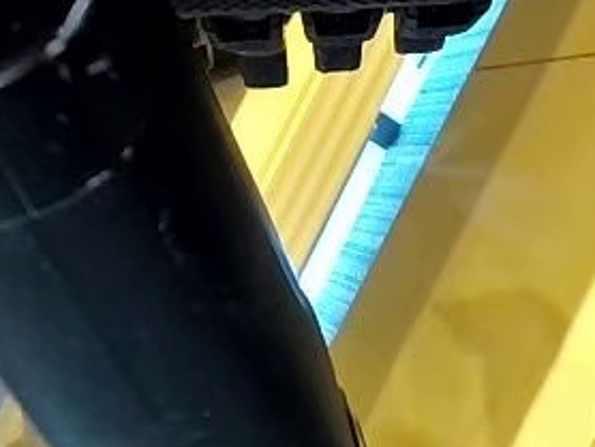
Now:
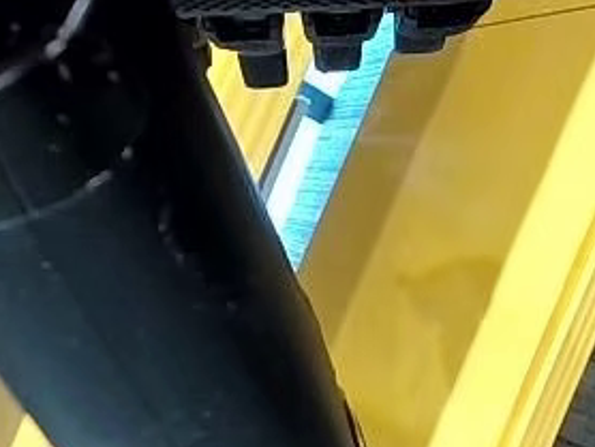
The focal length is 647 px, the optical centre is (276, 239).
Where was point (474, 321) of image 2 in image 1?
[543, 367]
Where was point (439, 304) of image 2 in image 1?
[506, 345]
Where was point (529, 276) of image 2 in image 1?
out of view
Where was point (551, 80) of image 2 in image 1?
out of view
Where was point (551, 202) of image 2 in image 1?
out of view
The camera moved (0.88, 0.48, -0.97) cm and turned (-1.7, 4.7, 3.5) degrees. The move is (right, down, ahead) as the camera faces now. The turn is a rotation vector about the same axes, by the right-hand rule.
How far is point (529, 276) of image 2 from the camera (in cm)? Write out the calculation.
Same point in image 1: out of view, so can't triangulate
Depth ≈ 50.2 cm
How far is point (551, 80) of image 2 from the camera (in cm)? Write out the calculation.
Same point in image 1: out of view, so can't triangulate
Depth ≈ 57.1 cm
